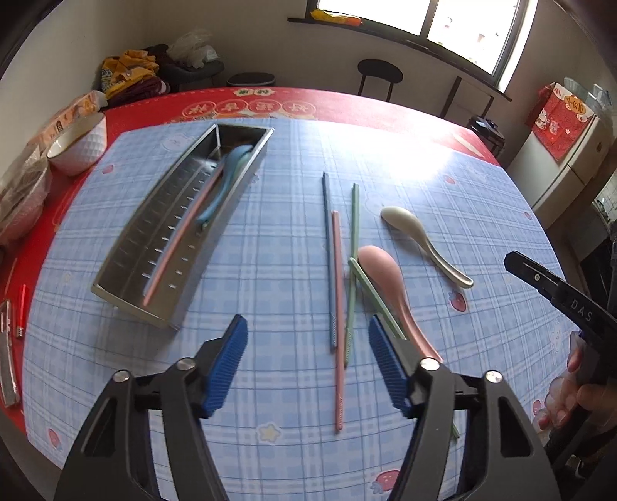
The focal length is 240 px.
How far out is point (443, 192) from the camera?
341 millimetres

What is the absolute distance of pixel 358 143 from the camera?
14.83 inches

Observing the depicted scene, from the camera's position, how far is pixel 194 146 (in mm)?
263

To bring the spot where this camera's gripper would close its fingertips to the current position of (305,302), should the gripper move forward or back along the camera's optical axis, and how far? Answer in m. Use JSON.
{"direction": "forward", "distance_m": 0.085}

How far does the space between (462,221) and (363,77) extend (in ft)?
3.645

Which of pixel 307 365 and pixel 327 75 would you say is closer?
pixel 307 365

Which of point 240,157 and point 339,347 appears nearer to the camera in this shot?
point 339,347

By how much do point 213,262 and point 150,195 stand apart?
0.343 feet

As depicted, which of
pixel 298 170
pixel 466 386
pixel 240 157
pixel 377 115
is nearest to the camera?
pixel 466 386

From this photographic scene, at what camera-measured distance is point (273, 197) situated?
0.279 m

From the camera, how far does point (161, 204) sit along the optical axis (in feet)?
0.760

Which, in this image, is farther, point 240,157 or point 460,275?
point 240,157

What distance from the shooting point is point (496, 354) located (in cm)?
20.0

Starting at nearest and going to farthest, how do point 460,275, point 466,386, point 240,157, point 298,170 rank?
point 466,386 → point 460,275 → point 240,157 → point 298,170

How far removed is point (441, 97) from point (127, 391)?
5.658ft

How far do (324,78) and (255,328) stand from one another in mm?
1305

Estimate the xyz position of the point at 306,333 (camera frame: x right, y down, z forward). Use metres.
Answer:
(0.000, 0.067, 0.199)

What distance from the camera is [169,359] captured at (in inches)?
6.61

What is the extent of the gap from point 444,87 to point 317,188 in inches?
57.35

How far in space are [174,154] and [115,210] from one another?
130mm

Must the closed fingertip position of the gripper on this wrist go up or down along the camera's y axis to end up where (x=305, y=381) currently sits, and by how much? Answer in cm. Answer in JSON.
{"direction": "down", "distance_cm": 6.8}

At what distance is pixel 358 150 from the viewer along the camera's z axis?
1.190 ft

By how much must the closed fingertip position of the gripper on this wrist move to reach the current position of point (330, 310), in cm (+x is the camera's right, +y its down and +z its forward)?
(2.2, 1.4, 8.1)

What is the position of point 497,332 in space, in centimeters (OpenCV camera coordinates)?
(24.0, 9.6, 21.6)

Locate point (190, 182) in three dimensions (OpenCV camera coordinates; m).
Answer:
(-0.154, -0.098, 0.277)

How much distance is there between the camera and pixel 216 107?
40.9 centimetres

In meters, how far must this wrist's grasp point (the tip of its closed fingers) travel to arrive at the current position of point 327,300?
0.091
